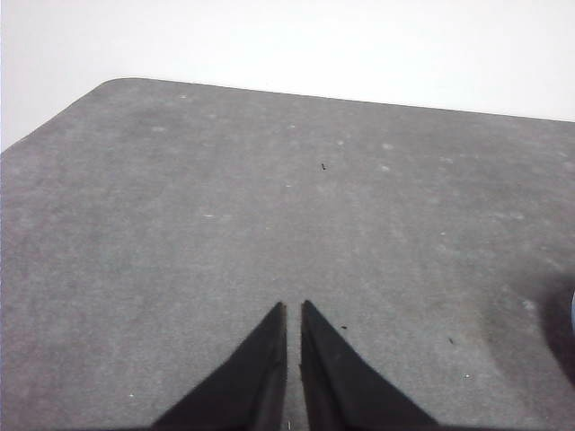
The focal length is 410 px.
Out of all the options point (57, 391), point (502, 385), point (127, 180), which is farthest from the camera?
point (127, 180)

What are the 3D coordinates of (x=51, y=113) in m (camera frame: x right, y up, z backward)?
(-0.431, 0.182, -0.729)

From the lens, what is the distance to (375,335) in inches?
10.79

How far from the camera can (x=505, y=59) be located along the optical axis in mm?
692

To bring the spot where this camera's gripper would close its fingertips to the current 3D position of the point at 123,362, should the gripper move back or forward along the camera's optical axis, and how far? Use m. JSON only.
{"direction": "forward", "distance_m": 0.114}

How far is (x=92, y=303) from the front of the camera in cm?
27.2

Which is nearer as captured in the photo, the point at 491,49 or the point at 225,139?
the point at 225,139

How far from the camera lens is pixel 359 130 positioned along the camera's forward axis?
601 millimetres

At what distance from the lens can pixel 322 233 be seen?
14.52 inches

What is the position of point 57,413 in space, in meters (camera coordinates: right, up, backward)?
(-0.121, -0.101, -0.208)

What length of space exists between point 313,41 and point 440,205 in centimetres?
38.2

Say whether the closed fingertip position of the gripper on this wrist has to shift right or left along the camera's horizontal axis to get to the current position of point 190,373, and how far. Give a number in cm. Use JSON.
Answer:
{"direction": "left", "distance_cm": 6.1}

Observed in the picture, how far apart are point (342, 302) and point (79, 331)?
17.3 centimetres

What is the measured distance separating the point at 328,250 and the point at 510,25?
0.562m

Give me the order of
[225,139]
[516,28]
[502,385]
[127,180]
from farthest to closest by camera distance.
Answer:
[516,28]
[225,139]
[127,180]
[502,385]

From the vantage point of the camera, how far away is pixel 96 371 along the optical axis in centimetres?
23.1

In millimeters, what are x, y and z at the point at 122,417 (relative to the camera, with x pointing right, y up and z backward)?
(-88, -104, -211)

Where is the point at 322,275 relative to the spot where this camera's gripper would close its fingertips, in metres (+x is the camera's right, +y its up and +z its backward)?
(0.022, -0.017, -0.197)

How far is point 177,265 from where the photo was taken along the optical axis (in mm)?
312

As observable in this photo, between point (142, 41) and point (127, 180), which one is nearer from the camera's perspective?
point (127, 180)

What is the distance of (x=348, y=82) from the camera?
2.328 feet

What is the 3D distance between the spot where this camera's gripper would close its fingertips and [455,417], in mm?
163

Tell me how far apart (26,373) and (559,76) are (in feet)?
2.769

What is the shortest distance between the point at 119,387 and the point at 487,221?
36.2cm

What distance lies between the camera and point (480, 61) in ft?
2.273

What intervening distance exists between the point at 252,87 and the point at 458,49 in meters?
0.352
